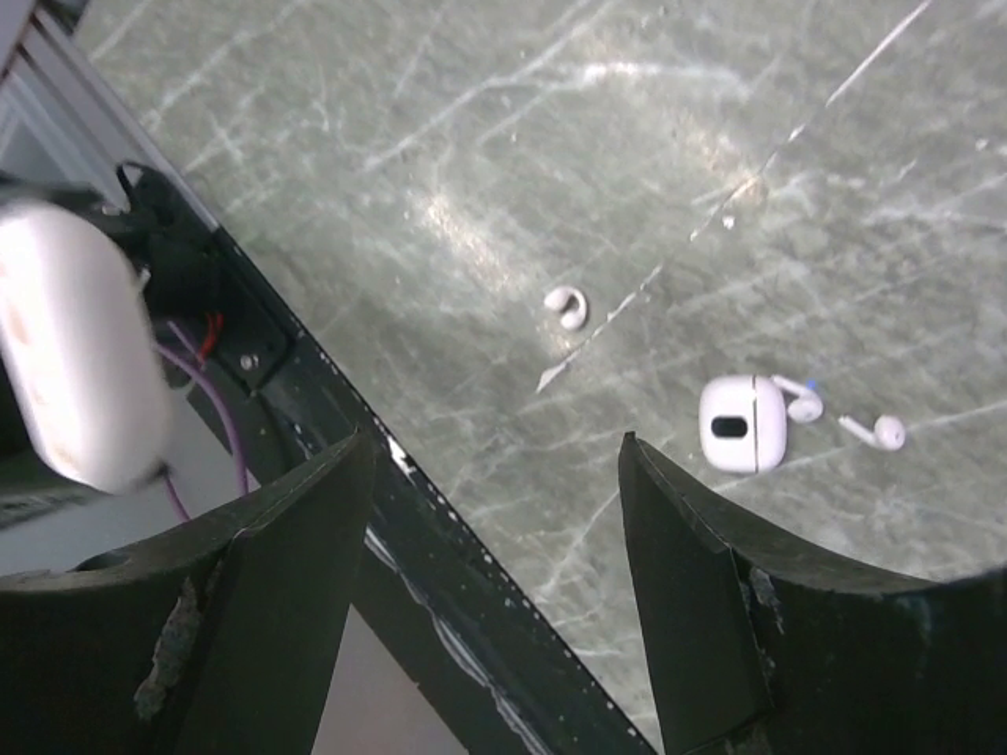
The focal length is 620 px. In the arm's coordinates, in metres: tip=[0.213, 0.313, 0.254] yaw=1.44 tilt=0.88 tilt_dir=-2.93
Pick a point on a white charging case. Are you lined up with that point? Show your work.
White charging case: pixel (743, 409)
Spot straight below the gripper: (663, 381)
Error right in the image ≈ 0.047 m
Error up in the image ≈ -0.012 m
Image right, in the arm's axes = (cos(yaw), sin(yaw)) = (cos(1.44), sin(1.44)) = (0.130, 0.991)
Image up, in the arm's axes = (-sin(yaw), cos(yaw)) = (-0.991, 0.130)
Move = error right × image right + error up × image up = 0.047 × (0.130, 0.991) + (-0.012) × (-0.991, 0.130) = (0.018, 0.045) m
Target = tip + move = (0.213, 0.313) + (0.018, 0.045) = (0.231, 0.358) m
Length of the move = √(0.018² + 0.045²) = 0.048 m
Lined up (within 0.02 m)? 0.048 ≥ 0.02, so no
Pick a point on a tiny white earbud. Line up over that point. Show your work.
Tiny white earbud: pixel (564, 299)
Spot straight below the gripper: (663, 381)
Error right in the image ≈ -0.059 m
Error up in the image ≈ 0.050 m
Image right, in the arm's axes = (cos(yaw), sin(yaw)) = (cos(1.44), sin(1.44)) = (0.130, 0.991)
Image up, in the arm's axes = (-sin(yaw), cos(yaw)) = (-0.991, 0.130)
Move = error right × image right + error up × image up = -0.059 × (0.130, 0.991) + 0.050 × (-0.991, 0.130) = (-0.057, -0.052) m
Target = tip + move = (0.213, 0.313) + (-0.057, -0.052) = (0.156, 0.261) m
Length of the move = √((-0.057)² + (-0.052)²) = 0.077 m
Lined up to begin with (within 0.02 m)? 0.077 ≥ 0.02, so no
